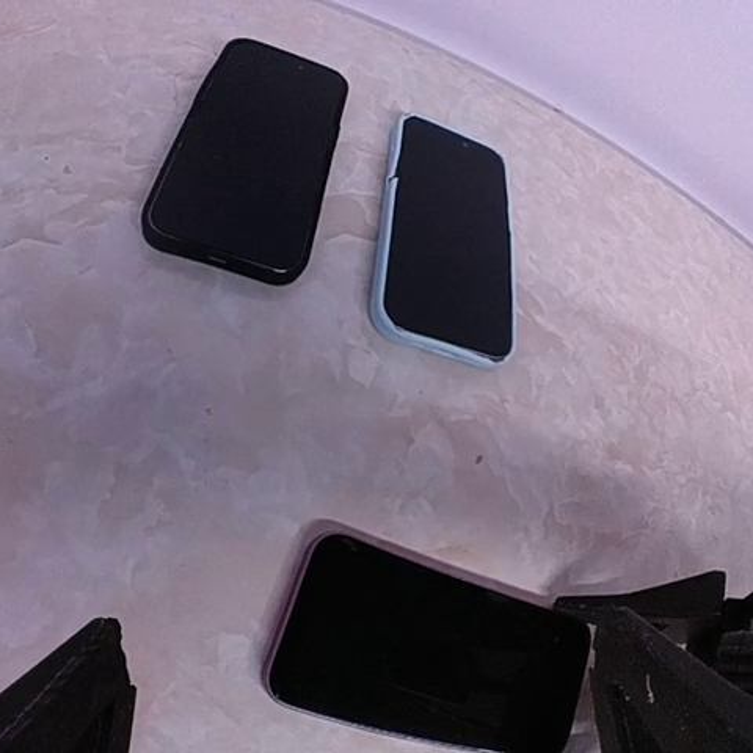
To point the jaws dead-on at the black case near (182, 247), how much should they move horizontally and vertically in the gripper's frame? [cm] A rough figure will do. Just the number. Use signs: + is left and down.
(7, -4)

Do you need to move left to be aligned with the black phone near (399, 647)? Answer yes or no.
No.

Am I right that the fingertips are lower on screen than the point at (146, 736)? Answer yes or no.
No.

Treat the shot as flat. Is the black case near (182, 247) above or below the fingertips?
Above.

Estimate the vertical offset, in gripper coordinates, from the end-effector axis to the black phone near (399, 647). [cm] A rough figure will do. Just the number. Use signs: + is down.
10

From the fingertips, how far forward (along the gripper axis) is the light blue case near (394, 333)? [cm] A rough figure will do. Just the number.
17

